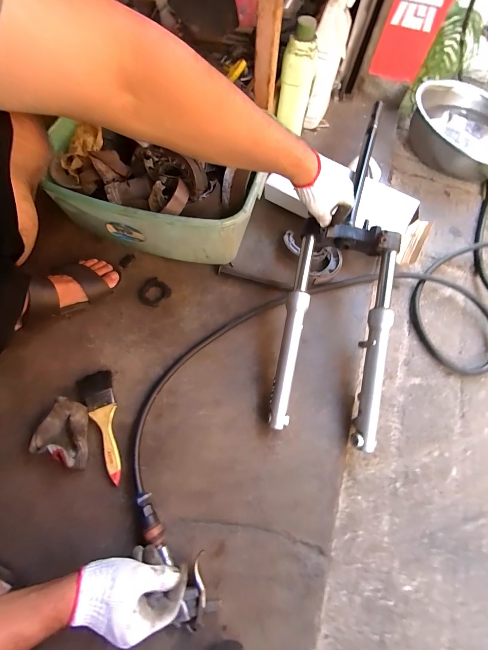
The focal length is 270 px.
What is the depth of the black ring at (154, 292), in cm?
57.4
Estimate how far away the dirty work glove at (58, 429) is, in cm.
44.8
